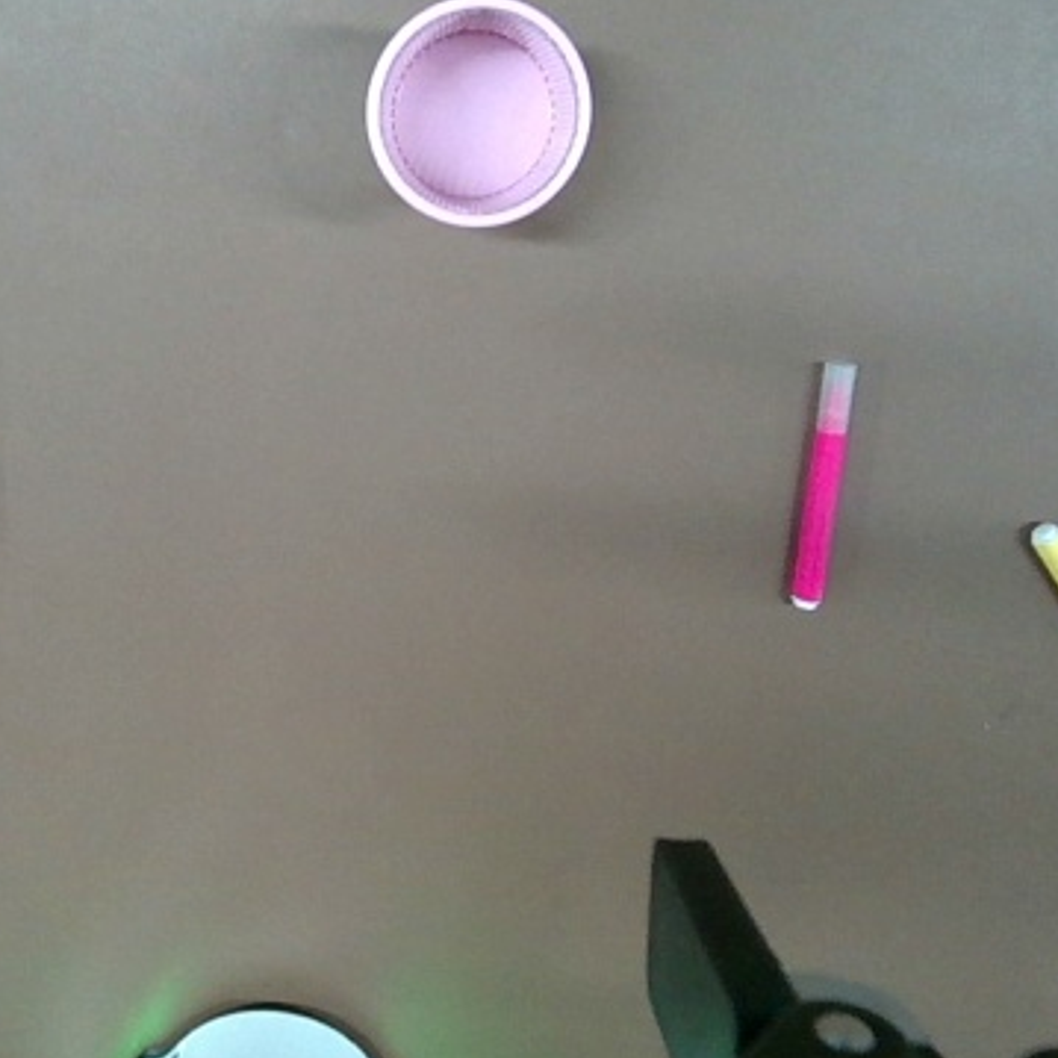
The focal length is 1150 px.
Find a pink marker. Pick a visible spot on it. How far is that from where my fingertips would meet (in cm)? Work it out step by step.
Where the fingertips would meet: at (314, 907), depth ≈ 16.4 cm
Pink marker: at (838, 375), depth ≈ 57.4 cm
Forward = object depth - fingertip depth = 57.4 - 16.4 = 41.0 cm
Right of the fingertips ≈ 23.8 cm
Down from the fingertips ≈ -11.2 cm
Distance = √(forward² + right² + down²) = √(41.0² + 23.8² + (-11.2)²) = 48.7 cm
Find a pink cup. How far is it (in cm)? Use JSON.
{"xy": [478, 116], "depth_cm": 54.3}
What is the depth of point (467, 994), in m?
0.700
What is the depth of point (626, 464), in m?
0.597
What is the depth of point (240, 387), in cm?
59.5
